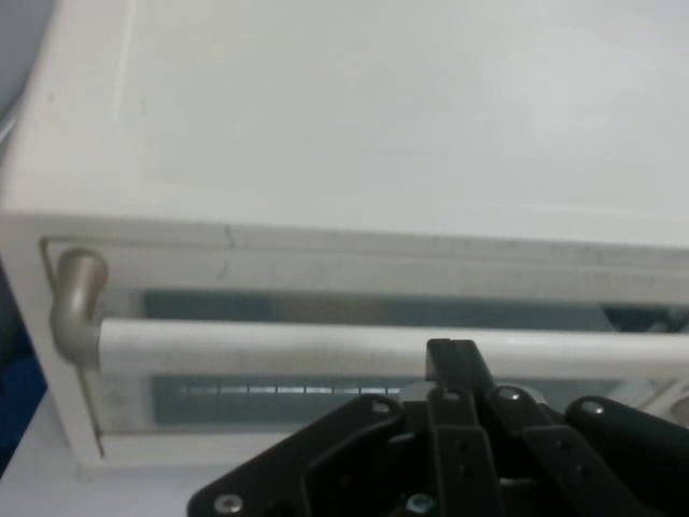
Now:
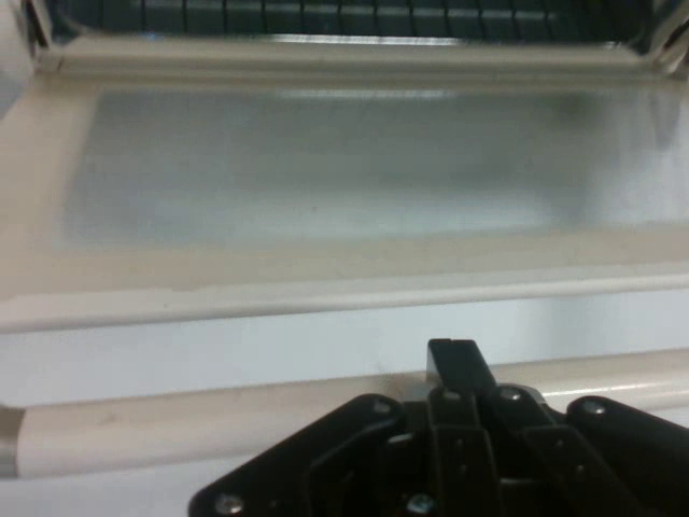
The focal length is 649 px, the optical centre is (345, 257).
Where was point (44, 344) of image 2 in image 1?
out of view
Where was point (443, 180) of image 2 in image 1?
out of view
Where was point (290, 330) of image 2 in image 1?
out of view
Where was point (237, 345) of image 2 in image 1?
out of view
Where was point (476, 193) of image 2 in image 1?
out of view
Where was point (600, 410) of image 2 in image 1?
on the gripper
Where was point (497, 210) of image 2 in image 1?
out of view
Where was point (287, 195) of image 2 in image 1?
out of view
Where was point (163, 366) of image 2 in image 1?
out of view
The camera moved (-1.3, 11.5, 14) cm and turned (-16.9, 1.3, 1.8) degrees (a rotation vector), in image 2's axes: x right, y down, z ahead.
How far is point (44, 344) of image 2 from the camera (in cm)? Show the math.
In image 1: out of view, so can't triangulate
Depth by eye ≈ 35.1 cm
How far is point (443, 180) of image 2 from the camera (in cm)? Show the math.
In image 1: out of view, so can't triangulate
Depth by eye ≈ 44.1 cm
